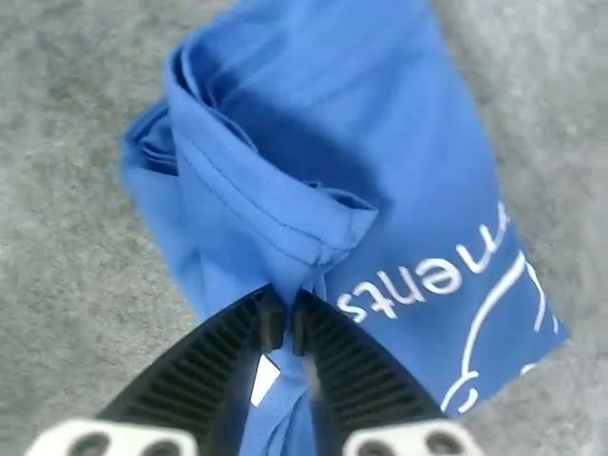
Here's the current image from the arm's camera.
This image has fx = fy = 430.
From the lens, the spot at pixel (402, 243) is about 0.153 metres away.
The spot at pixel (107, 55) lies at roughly 0.145 metres from the camera.
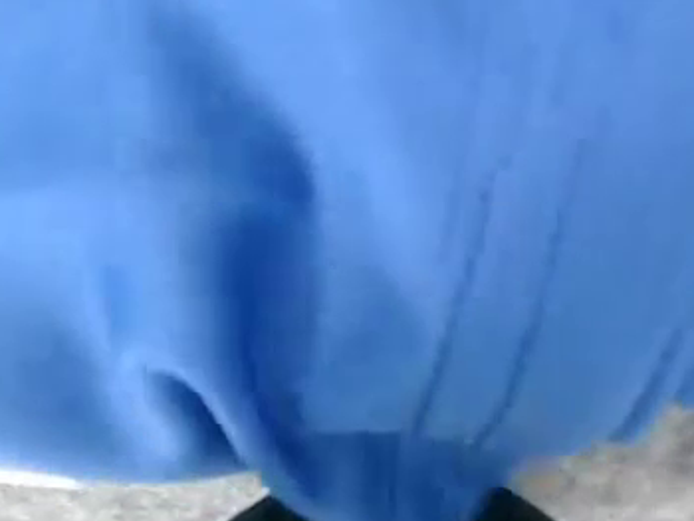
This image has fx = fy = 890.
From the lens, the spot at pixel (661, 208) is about 0.082 metres away.
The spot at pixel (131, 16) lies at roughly 0.088 metres from the camera.
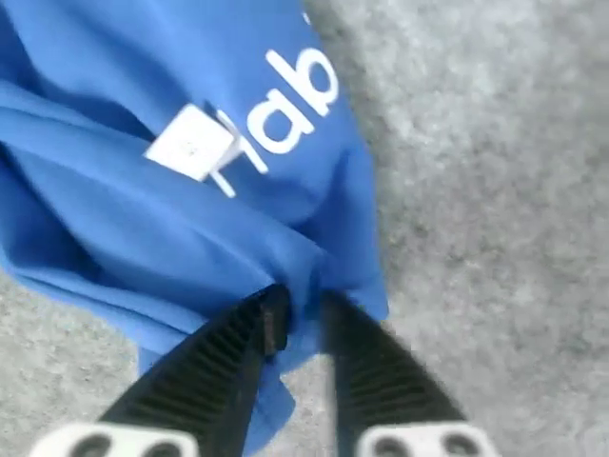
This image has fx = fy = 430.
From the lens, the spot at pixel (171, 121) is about 0.116 metres away.
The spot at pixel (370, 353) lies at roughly 0.100 metres from the camera.
